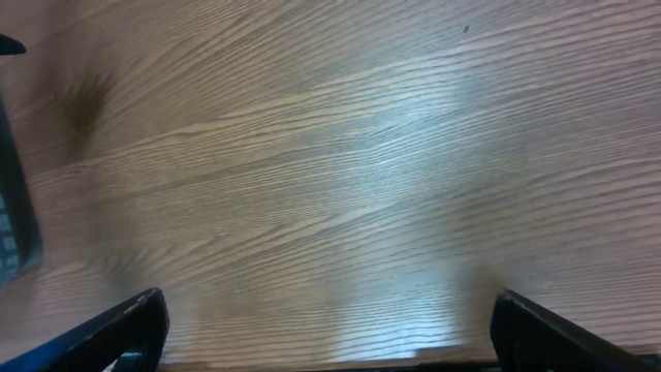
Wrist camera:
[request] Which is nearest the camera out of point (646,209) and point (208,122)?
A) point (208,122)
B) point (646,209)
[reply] B) point (646,209)
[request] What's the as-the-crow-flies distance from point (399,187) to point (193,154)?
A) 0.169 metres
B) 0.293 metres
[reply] B) 0.293 metres
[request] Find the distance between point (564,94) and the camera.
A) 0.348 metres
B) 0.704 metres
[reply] A) 0.348 metres
